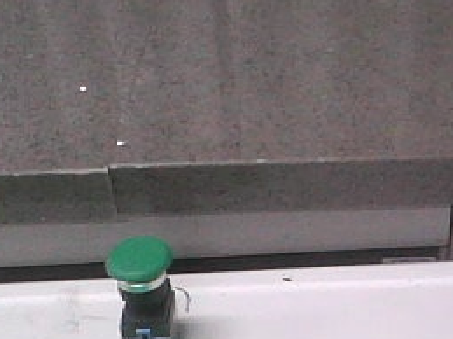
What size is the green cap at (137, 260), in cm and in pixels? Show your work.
Physical span: about 3.7 cm
Edges: (107, 260), (170, 260)
Span in pixels = 170 - 107 = 63 px
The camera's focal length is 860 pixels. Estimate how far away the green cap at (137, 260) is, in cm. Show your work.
Depth = focal length * physical span / span in pixels = 860 * 3.7 / 63 = 50.5 cm
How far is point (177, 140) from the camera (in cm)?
58.1
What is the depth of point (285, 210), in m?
0.581
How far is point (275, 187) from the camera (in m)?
0.570
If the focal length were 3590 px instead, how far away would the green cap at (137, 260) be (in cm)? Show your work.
Depth = focal length * physical span / span in pixels = 3590 * 3.7 / 63 = 210.8 cm
